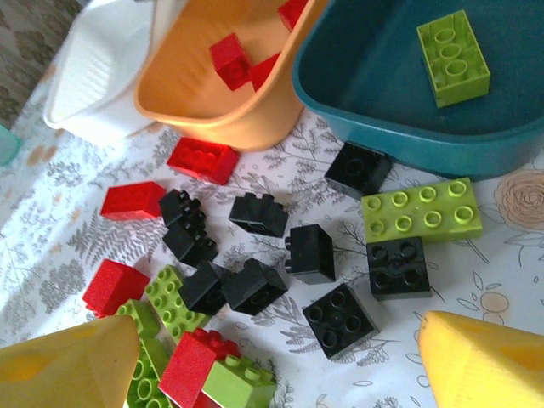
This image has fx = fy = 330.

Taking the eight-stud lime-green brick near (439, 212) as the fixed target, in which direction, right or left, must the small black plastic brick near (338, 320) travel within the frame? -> Right
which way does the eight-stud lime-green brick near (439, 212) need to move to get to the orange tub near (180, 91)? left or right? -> Left
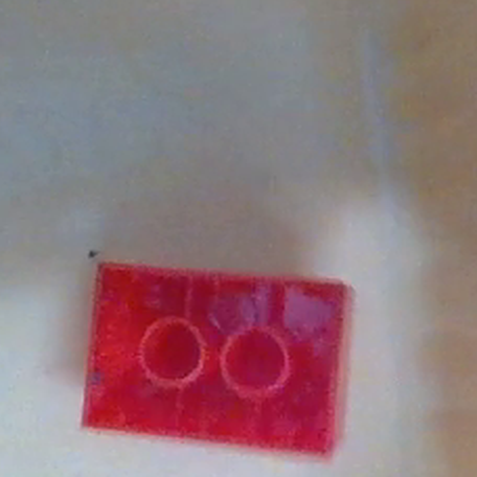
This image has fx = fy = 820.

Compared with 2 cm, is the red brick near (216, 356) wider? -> Yes
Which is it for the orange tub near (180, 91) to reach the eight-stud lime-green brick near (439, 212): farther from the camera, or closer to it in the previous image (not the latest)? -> Closer
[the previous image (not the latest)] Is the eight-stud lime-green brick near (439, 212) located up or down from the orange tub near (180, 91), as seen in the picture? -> Down
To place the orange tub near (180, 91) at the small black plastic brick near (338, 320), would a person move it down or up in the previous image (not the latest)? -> Down
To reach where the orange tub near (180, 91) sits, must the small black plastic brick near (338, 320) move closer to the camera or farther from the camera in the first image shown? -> Farther
